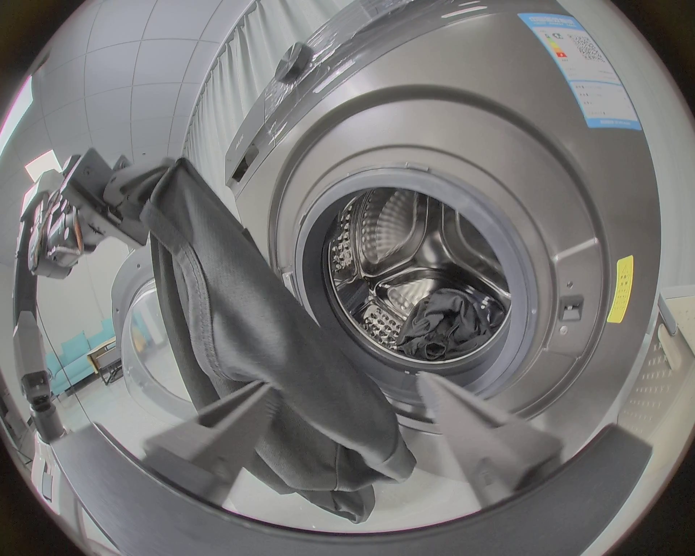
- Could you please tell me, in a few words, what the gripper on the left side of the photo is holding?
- a dark grey garment
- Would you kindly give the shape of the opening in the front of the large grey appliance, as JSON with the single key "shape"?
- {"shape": "round"}
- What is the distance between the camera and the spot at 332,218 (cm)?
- 26.9 centimeters
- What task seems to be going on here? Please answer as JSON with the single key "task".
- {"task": "loading or unloading laundry at a washing machine"}
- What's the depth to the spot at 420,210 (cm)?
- 42.5 centimeters
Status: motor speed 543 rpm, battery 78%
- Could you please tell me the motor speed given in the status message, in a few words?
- 543 rpm
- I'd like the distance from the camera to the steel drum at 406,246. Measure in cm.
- 47.9 centimeters
